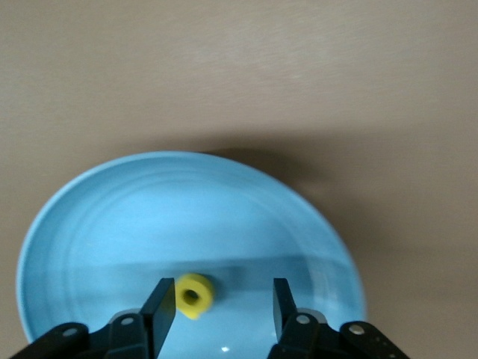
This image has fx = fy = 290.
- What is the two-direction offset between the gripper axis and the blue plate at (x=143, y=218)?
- Move the gripper 4.7 centimetres left and 4.0 centimetres up.
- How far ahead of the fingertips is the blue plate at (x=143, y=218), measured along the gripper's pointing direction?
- I'd say 1.0 centimetres.
